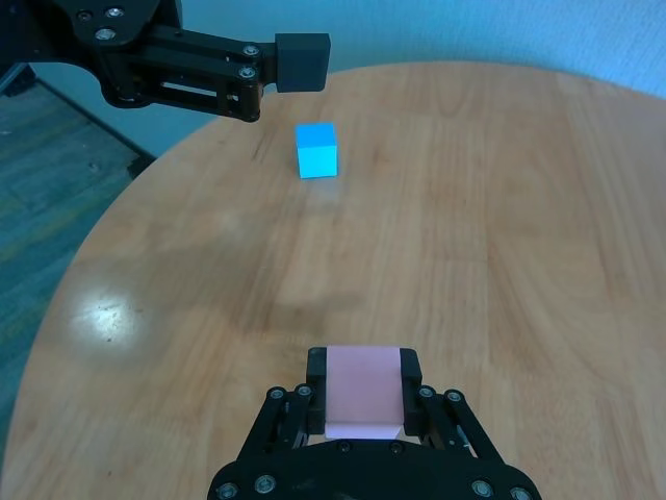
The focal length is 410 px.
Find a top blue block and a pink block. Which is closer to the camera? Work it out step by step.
Top blue block: pixel (310, 134), depth: about 32.1 cm
Pink block: pixel (364, 382), depth: about 15.9 cm
Depths: 15.9 < 32.1
Closer: pink block
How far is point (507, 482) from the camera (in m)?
0.10
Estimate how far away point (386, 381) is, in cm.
15.9
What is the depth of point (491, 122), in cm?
37.8
